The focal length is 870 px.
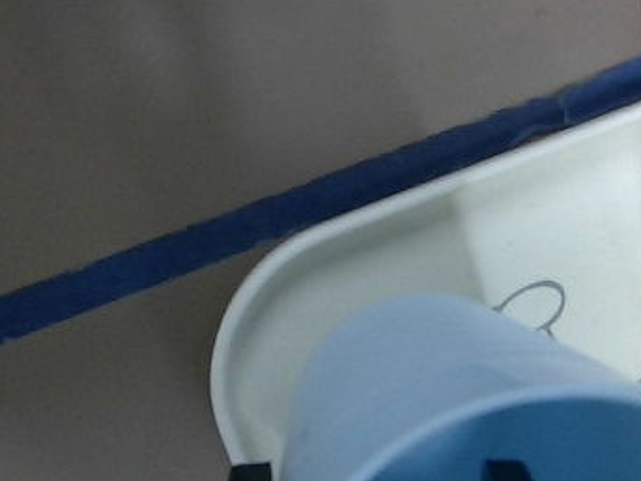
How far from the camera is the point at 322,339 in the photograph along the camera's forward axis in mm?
196

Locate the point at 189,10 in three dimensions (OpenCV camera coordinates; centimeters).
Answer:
(-2.8, -4.8, 18.0)

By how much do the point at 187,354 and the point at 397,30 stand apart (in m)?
0.086

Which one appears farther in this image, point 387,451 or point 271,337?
point 271,337

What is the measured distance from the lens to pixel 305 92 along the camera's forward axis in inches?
7.45

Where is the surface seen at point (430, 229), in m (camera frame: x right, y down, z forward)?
(0.025, -0.003, 0.198)

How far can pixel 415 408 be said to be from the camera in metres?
0.150

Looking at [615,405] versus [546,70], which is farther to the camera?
[546,70]

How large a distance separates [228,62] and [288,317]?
0.057 meters

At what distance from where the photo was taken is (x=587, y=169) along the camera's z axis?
8.04 inches

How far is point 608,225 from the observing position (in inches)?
8.22

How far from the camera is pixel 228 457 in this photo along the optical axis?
200 millimetres

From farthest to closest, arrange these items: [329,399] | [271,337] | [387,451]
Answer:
[271,337]
[329,399]
[387,451]

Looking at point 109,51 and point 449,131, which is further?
point 449,131

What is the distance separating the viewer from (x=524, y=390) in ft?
0.494

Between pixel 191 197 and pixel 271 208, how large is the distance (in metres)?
0.018

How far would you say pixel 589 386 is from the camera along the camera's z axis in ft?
0.517

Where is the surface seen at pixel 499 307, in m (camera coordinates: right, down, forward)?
(0.042, 0.016, 0.206)

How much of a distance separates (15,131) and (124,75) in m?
0.025

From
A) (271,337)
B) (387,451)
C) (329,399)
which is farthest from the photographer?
(271,337)

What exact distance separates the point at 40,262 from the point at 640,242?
140 mm

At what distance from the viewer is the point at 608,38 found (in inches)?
8.03

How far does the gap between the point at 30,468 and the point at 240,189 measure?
7.5 cm
